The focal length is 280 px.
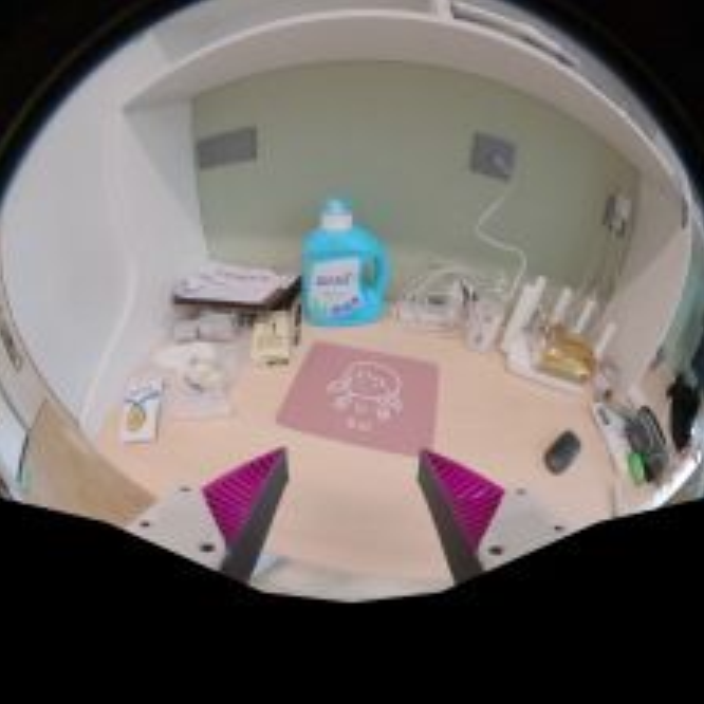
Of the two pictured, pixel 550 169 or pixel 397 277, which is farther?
pixel 397 277

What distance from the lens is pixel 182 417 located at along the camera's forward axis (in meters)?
0.423

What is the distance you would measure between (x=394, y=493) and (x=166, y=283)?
658 millimetres

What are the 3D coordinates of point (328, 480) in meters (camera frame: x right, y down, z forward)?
(-0.035, 0.187, 0.373)

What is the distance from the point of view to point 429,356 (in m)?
0.566

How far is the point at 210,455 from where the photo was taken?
1.267 feet

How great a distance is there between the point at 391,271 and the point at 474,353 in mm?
273

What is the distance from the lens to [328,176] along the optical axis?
0.508m

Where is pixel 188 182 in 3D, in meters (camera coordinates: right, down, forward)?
(-0.415, -0.430, 0.508)

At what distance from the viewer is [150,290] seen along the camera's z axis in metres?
0.500

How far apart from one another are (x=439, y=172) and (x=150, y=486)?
0.793 metres

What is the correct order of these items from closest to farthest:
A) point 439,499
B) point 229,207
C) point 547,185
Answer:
point 439,499 < point 547,185 < point 229,207

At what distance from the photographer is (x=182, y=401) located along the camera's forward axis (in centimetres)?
44.0

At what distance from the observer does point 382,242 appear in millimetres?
596

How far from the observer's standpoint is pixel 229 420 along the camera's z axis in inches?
17.22

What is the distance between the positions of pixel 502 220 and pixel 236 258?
68.1 centimetres

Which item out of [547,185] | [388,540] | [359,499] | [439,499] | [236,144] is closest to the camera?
[439,499]

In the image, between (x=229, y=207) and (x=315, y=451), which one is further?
(x=229, y=207)

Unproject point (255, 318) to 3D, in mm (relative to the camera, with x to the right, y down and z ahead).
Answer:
(-228, -79, 626)

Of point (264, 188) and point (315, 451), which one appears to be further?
point (264, 188)

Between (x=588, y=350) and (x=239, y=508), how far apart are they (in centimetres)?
64.6

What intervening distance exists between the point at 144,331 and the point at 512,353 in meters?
0.824

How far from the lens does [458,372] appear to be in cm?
53.3
